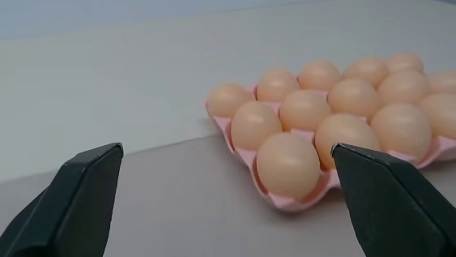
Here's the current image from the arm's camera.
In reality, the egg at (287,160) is 4.1 cm wide.
